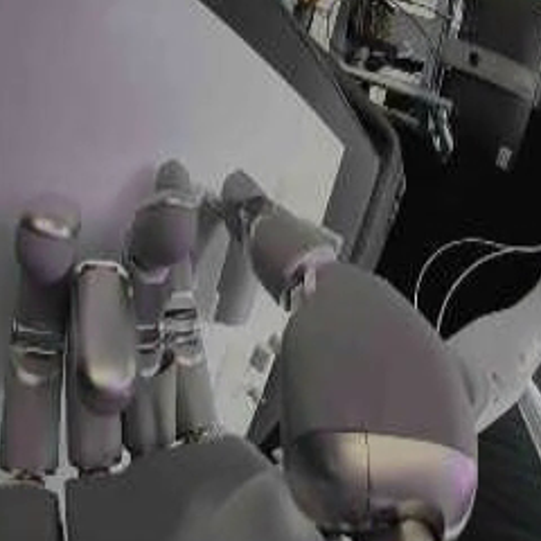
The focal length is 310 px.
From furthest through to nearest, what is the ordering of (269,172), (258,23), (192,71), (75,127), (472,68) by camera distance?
1. (472,68)
2. (269,172)
3. (258,23)
4. (192,71)
5. (75,127)

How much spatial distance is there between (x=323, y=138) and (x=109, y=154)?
0.723 feet

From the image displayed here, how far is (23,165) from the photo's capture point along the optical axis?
2.77 inches

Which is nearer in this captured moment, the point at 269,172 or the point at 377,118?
the point at 269,172

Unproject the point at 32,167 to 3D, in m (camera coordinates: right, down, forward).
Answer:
(-0.074, -0.026, 0.073)

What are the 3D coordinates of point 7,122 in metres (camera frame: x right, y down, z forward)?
(-0.075, -0.035, 0.061)

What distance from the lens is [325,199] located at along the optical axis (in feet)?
1.145

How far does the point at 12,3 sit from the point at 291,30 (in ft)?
0.556

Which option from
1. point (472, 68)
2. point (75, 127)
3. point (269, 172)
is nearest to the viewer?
point (75, 127)

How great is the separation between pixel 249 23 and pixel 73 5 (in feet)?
0.328

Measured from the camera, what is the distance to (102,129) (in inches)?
3.58

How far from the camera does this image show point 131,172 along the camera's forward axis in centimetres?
10.9

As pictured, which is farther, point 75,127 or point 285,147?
point 285,147

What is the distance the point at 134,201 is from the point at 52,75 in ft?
0.177

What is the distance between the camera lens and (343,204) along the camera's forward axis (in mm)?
469

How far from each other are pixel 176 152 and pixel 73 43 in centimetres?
6.1

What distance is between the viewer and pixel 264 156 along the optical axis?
193 mm

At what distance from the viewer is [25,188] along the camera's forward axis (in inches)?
2.89

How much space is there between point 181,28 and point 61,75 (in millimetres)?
53

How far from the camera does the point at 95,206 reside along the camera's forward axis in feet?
0.327

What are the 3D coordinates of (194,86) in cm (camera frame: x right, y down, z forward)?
(-3.2, -6.6, 12.1)

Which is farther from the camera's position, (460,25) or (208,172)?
(460,25)

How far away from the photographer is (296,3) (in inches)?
48.33
